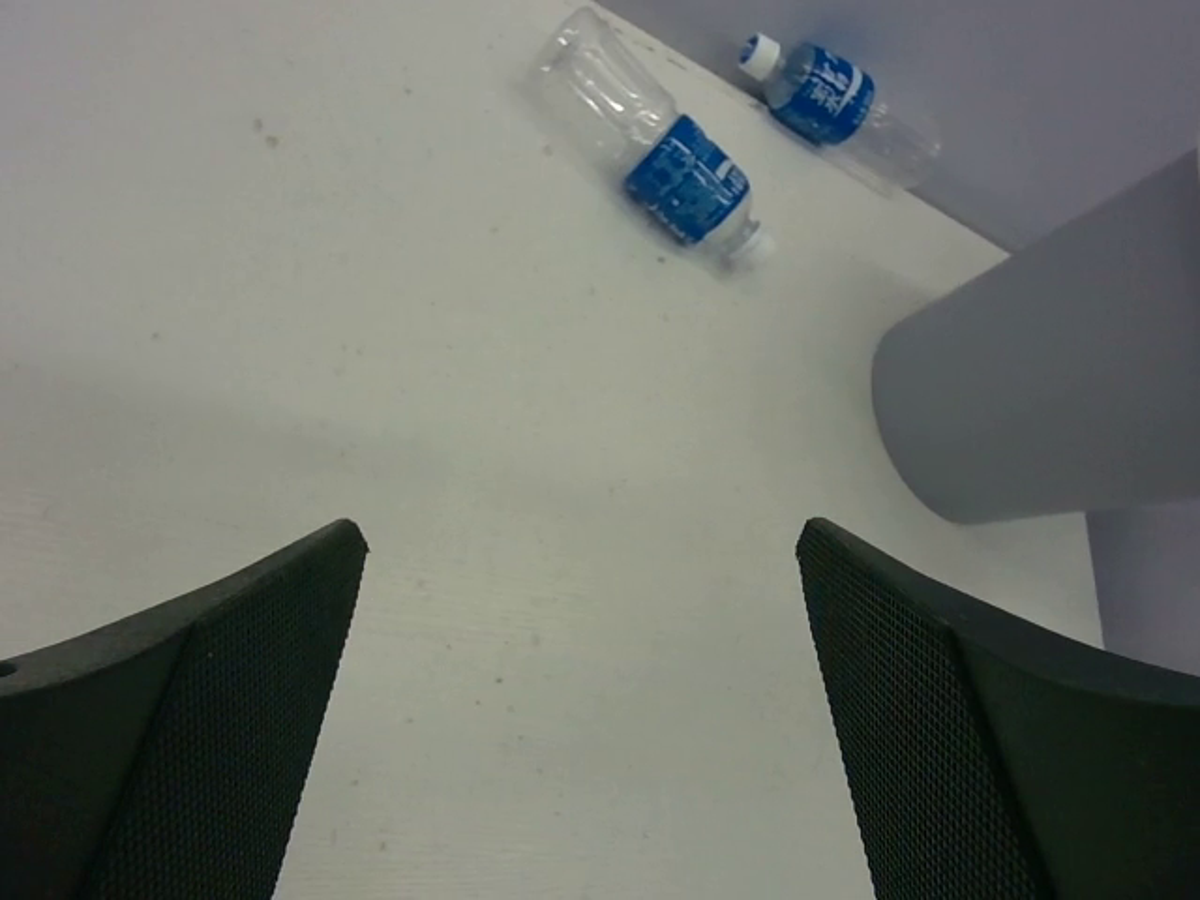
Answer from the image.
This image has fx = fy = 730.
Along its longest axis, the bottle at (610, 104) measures 20.4 cm.
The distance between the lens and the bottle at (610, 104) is 49.2 cm.
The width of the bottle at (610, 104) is 7.0 cm.
